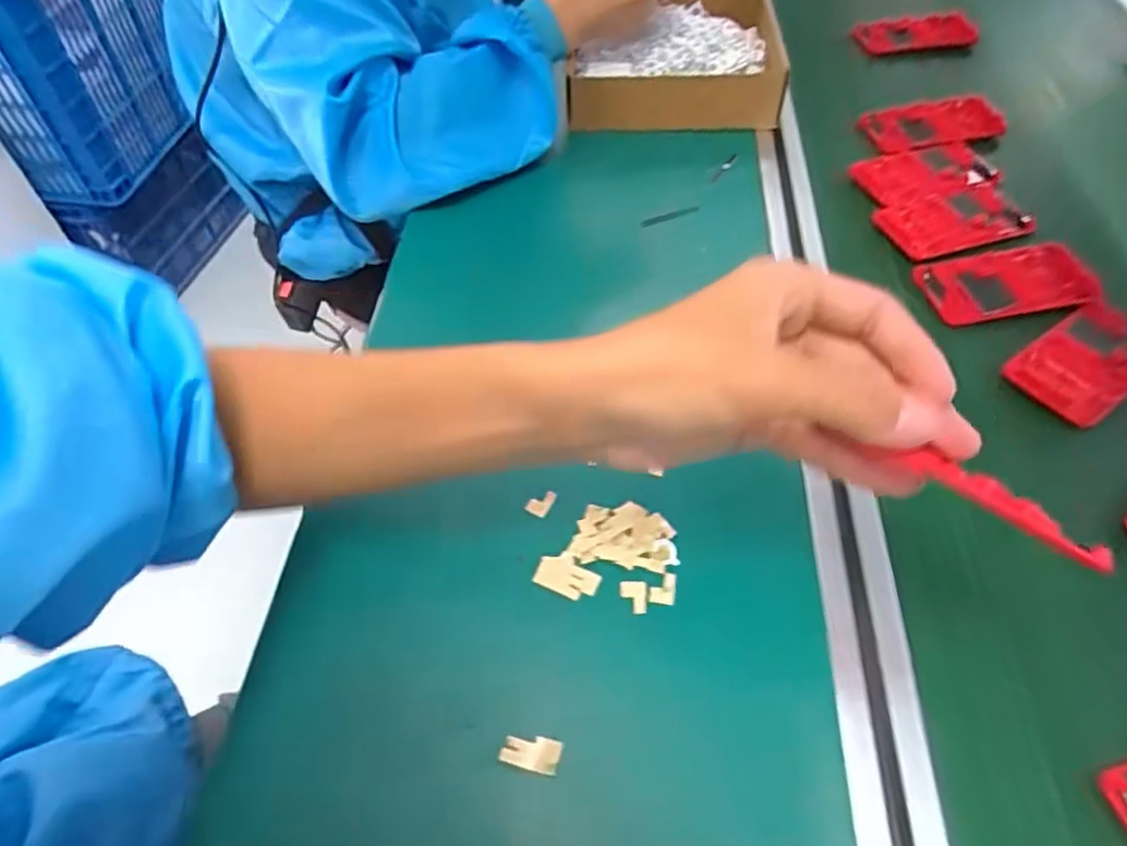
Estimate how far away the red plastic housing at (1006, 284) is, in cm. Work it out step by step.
Endpoints: (926, 300), (1092, 270)
Actual span ≈ 12.6 cm
Span in the image = sqrt((1092 - 926)^2 + (300 - 270)^2) = 169 px
Focal length ≈ 690 px
Depth = focal length * actual span / span in the image = 690 * 12.6 / 169 = 51.4 cm
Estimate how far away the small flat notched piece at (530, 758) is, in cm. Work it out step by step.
Endpoints: (501, 747), (559, 762)
Actual span ≈ 2.9 cm
Span in the image = sqrt((559 - 501)^2 + (762 - 747)^2) = 60 px
Depth = focal length * actual span / span in the image = 690 * 2.9 / 60 = 33.4 cm
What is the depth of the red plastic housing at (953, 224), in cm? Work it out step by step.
Endpoints: (871, 215), (1036, 226)
Actual span ≈ 13.5 cm
Span in the image = sqrt((1036 - 871)^2 + (226 - 215)^2) = 165 px
Depth = focal length * actual span / span in the image = 690 * 13.5 / 165 = 56.5 cm
